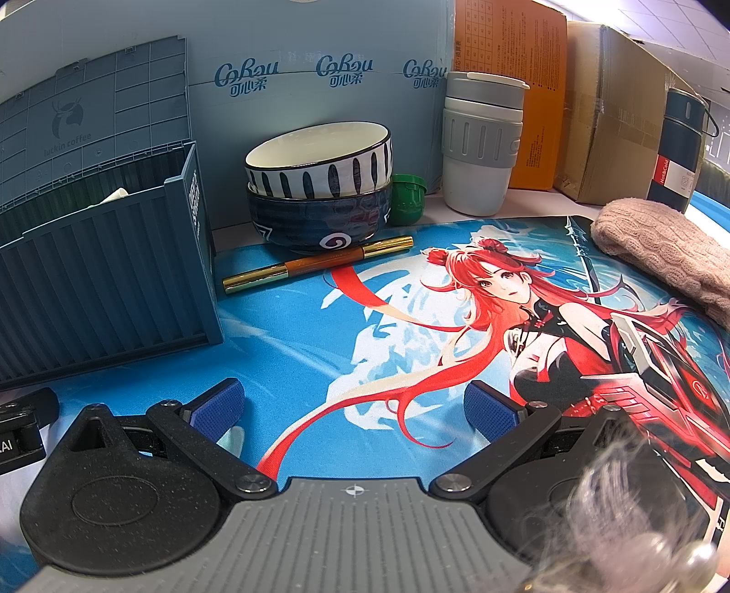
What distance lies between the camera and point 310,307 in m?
0.207

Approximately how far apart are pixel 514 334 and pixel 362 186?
13.3 cm

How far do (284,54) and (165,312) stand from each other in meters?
0.226

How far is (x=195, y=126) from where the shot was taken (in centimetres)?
23.2

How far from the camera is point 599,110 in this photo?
1.012ft

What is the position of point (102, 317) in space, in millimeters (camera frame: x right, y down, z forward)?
(-130, 8, 143)

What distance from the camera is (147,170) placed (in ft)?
0.645

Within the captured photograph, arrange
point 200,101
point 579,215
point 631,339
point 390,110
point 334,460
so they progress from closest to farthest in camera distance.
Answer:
point 334,460, point 631,339, point 200,101, point 390,110, point 579,215

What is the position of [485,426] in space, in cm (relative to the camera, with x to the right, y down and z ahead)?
(4.8, 4.5, 11.1)

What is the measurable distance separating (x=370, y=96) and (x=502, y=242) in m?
0.181

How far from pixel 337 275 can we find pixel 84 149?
218mm

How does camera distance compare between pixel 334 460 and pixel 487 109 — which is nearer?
pixel 334 460

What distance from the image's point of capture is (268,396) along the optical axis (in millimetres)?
154

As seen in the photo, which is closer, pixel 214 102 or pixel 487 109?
pixel 214 102

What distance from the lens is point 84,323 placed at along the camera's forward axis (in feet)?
0.457

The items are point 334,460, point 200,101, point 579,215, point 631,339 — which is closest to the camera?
point 334,460

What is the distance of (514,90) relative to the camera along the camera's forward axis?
0.792 ft

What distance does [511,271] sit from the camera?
242 millimetres

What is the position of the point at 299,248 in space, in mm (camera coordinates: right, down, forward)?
(-37, -37, 233)

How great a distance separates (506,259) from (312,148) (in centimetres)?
18.4

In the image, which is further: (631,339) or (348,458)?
(631,339)

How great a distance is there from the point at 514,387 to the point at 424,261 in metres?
0.125

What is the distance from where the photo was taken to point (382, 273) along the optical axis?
0.236 m
